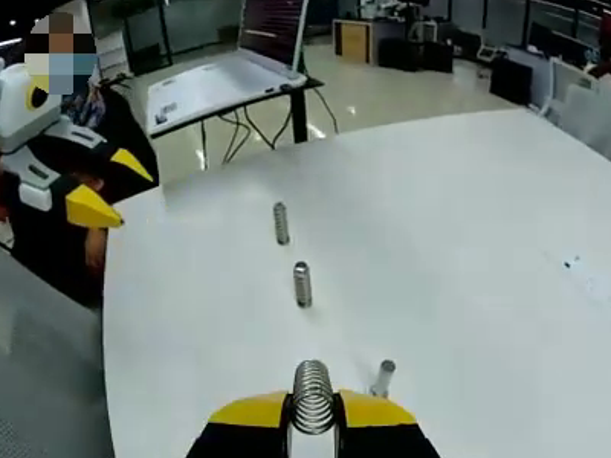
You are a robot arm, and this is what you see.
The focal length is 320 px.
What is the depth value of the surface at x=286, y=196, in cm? Roughly 49.4 centimetres from the viewpoint.
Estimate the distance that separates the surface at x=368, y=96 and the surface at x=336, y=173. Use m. Estimated: 3.139 metres.
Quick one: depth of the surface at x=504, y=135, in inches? It's roughly 26.6 inches from the lens.
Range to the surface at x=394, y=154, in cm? Roughly 58.3 centimetres from the viewpoint.
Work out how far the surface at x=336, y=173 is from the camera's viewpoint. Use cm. Maybe 53.9 centimetres.
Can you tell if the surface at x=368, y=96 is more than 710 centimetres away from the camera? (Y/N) N.
